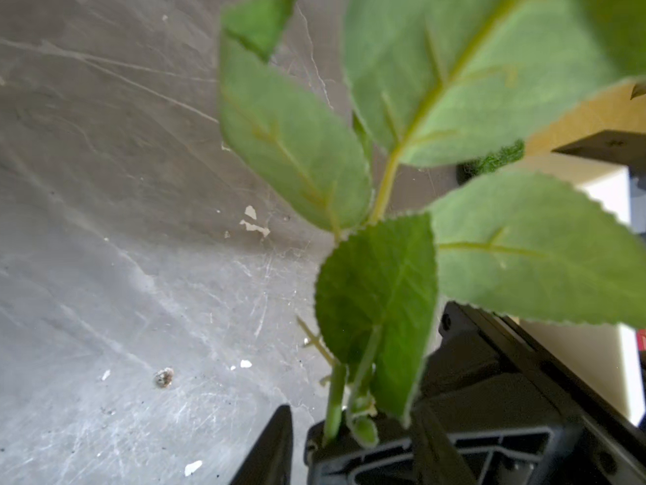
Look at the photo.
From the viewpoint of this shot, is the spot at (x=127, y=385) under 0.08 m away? Nope.
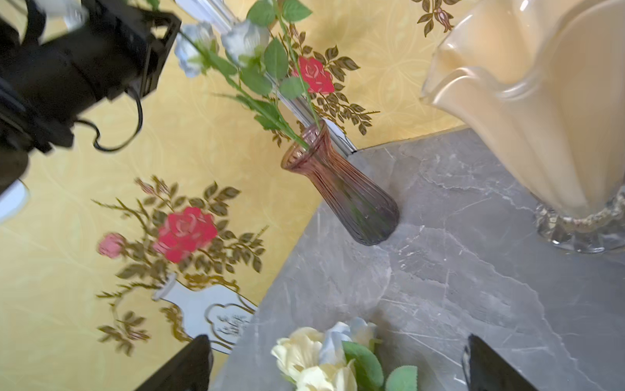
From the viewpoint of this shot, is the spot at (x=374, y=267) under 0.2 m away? Nope.
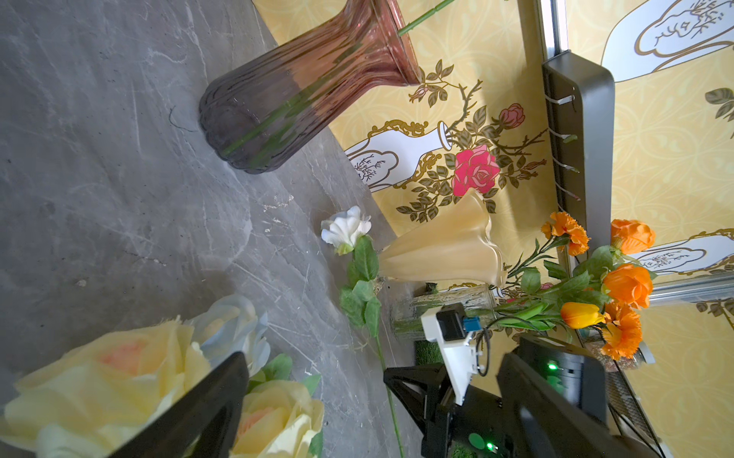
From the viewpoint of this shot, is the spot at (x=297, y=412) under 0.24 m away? Yep.
